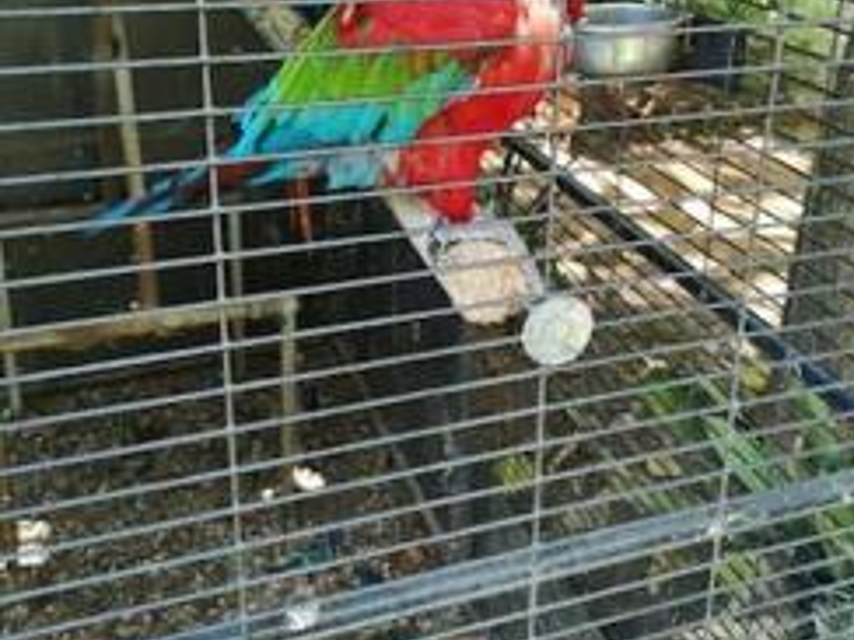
If I'm looking through this camera, how far away is the red macaw at <467, 12> in feet?
=> 5.1 feet
What's the camera's distance to the metal food bowl at <624, 40> in feet?
=> 6.1 feet
what is distance of the surface at <334, 99> to the camera
I need it in feet.
=> 5.2 feet
distance from the red macaw at <467, 12> to the metal food bowl at <624, 40> in feet?
=> 1.2 feet
What's the z-distance of the surface at <848, 578> from the camera in feet?
=> 4.7 feet
Work out how far the surface at <509, 295> is from the camera's viewpoint. I need it in feet.
=> 4.9 feet
